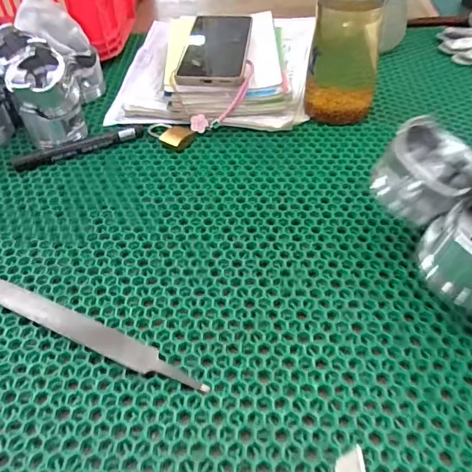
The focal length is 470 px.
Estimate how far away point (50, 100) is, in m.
0.48
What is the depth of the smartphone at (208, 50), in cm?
57.8
